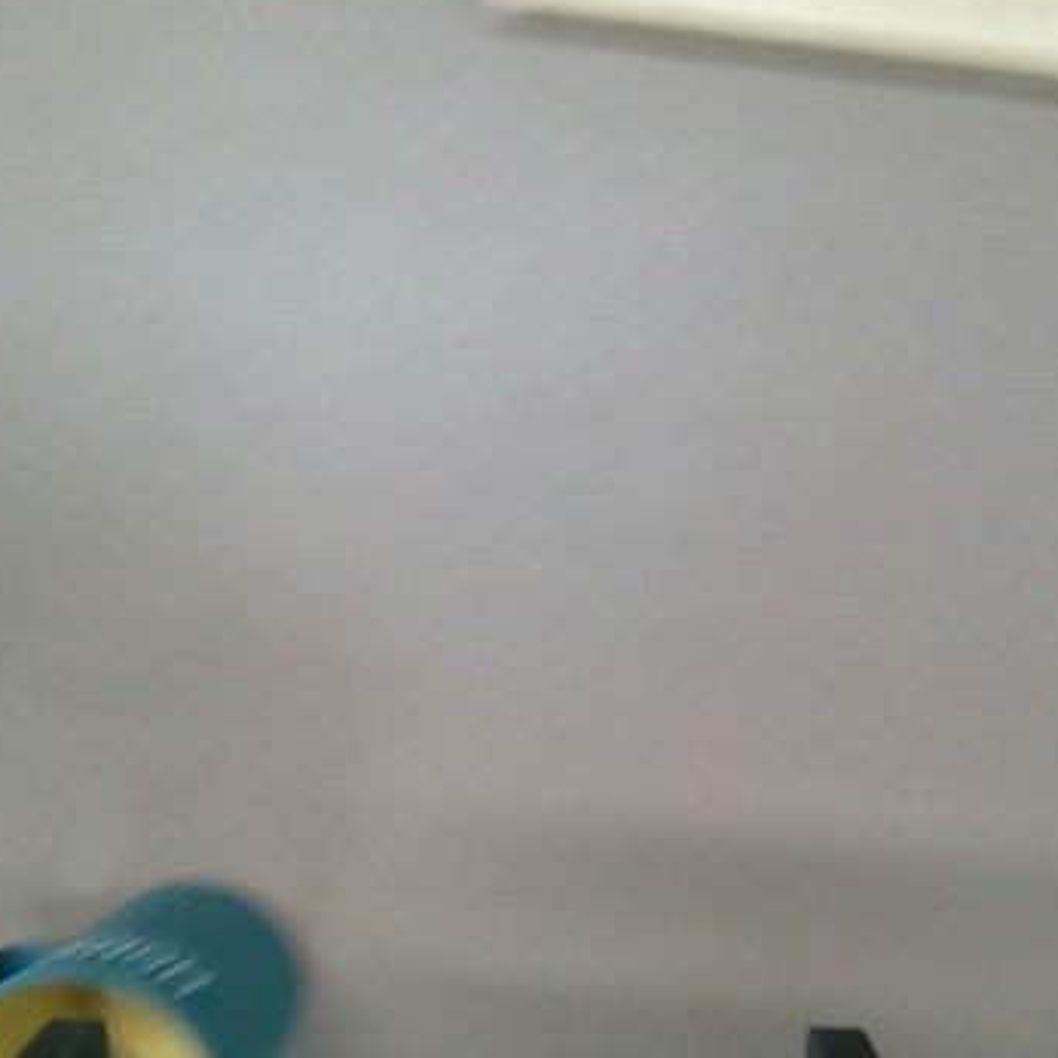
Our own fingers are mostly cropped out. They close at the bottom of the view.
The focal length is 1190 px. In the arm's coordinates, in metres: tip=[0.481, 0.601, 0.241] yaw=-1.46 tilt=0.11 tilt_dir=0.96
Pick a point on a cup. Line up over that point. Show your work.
Cup: at (212, 973)
Spot straight below the gripper: (570, 767)
Gap right in the image ≈ -0.104 m
Gap up in the image ≈ -0.052 m
Image right, in the arm's axes = (cos(yaw), sin(yaw)) = (cos(-1.46), sin(-1.46)) = (0.111, -0.994)
Image up, in the arm's axes = (-sin(yaw), cos(yaw)) = (0.994, 0.111)
Move = gap right · image right + gap up · image up = -0.104 · (0.111, -0.994) + (-0.052) · (0.994, 0.111) = (-0.063, 0.098) m
Goal = tip + move = (0.481, 0.601) + (-0.063, 0.098) = (0.418, 0.699) m
Length of the move = √((-0.063)² + 0.098²) = 0.117 m
Lined up already (within 0.02 m)? 0.117 ≥ 0.02, so no
